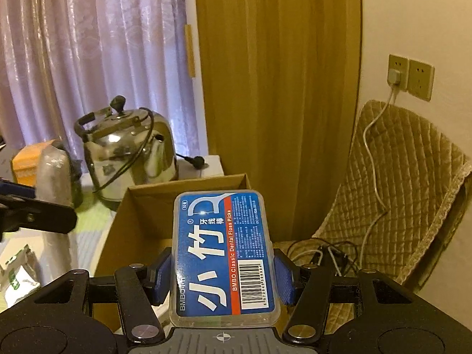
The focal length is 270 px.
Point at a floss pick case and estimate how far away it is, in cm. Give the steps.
Pixel: (222, 257)
Edges: (173, 260), (273, 258)
Size in the image = sqrt((273 - 173)^2 + (260 - 258)^2) = 100 px
Real size: about 4.7 cm
Depth = focal length * real size / size in the image = 270 * 4.7 / 100 = 12.7 cm
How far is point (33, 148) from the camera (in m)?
0.540
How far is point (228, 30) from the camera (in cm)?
61.8
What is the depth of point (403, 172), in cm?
54.2
